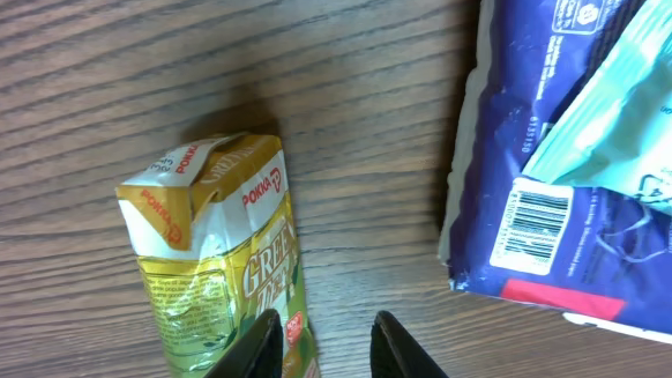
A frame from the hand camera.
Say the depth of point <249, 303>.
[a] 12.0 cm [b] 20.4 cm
[a]
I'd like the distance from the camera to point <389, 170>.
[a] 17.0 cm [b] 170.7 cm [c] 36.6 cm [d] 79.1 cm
[a]
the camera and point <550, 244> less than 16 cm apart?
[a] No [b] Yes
[b]
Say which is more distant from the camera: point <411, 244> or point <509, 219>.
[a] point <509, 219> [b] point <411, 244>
[b]
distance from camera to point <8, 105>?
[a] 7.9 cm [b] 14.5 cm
[b]
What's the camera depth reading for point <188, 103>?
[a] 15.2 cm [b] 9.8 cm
[a]
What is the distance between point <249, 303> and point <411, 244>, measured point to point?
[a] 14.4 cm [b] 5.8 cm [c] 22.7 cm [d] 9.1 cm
[d]
